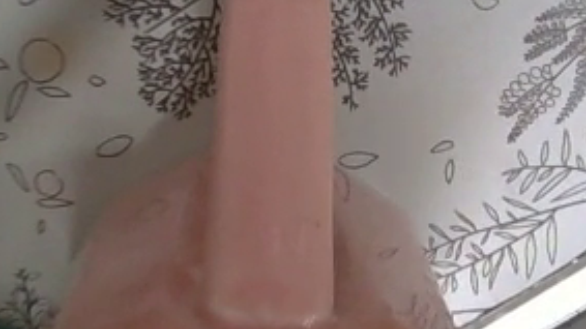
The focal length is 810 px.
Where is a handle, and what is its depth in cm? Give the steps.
Position in the image: (272, 168)
Edge pixels: (214, 141), (332, 141)
Span in pixels = 332 − 214 = 118 px
Actual span ≈ 1.4 cm
Distance from the camera = focal length × actual span ÷ span in pixels = 810 × 1.4 ÷ 118 = 9.6 cm
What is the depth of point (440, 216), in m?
0.174
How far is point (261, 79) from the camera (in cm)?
10.1
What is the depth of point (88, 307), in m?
0.102
